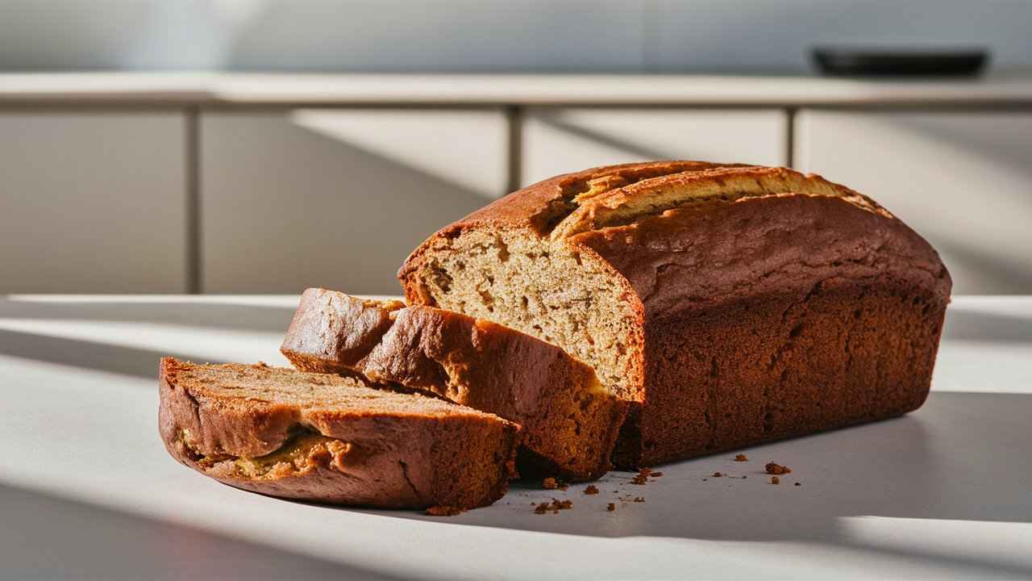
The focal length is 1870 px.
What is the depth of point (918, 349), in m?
0.725
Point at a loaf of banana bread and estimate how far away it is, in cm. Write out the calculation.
Location: (704, 298)
Edges: (415, 252), (939, 335)
Span in the image = √((939 - 415)² + (335 - 252)²) = 531 px
True span ≈ 18.5 cm
Distance = focal length × true span / span in the image = 1870 × 18.5 / 531 = 65.2 cm
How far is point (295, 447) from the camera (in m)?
0.560
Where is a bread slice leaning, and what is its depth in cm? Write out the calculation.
Location: (332, 438)
Edges: (159, 411), (512, 470)
Span in the image = √((512 - 159)² + (470 - 411)²) = 358 px
True span ≈ 10.7 cm
Distance = focal length × true span / span in the image = 1870 × 10.7 / 358 = 55.9 cm
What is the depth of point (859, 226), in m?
0.698
